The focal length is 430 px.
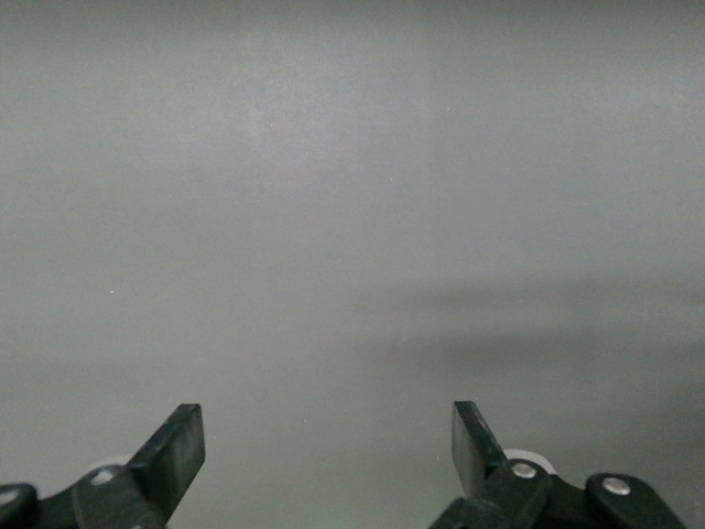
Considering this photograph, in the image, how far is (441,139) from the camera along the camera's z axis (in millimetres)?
517

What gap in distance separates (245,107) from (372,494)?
0.56 metres

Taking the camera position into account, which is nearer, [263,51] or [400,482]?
[263,51]

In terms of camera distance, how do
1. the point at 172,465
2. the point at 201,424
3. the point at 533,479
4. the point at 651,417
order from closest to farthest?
the point at 533,479 → the point at 172,465 → the point at 201,424 → the point at 651,417

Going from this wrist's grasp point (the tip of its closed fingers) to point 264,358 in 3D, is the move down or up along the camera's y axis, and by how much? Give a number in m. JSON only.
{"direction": "down", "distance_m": 0.060}

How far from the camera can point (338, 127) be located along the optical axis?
0.52 meters

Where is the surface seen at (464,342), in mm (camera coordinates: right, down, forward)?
(144, 97, 566)

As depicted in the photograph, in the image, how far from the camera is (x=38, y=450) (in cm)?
63.2

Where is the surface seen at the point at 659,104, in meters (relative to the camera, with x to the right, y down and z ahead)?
(0.356, -0.194, 0.496)

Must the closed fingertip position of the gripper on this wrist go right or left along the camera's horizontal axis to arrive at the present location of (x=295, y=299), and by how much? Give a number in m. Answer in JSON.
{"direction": "left", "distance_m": 0.069}

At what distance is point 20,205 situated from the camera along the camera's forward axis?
56.0cm

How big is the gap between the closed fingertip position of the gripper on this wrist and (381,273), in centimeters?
39.6

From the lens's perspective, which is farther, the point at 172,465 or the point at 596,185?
the point at 596,185

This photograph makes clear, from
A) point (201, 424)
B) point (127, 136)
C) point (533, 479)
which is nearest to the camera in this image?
point (533, 479)

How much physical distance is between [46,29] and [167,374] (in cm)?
46.0

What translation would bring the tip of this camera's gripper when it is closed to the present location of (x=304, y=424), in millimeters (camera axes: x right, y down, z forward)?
(-62, 157, 437)

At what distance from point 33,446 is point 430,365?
59.8 centimetres

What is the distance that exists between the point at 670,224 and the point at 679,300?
0.10m

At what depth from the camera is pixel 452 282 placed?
1.807 ft

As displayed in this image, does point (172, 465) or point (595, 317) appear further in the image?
point (595, 317)

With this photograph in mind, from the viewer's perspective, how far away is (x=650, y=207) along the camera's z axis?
520mm

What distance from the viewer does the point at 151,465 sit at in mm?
115

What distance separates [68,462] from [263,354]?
0.35 metres

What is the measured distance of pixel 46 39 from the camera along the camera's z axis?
1.698 ft

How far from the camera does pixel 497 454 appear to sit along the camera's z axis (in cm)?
11.6

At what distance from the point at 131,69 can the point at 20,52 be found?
13.9cm

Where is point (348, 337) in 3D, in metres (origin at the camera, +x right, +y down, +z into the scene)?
(-0.010, 0.092, 0.573)
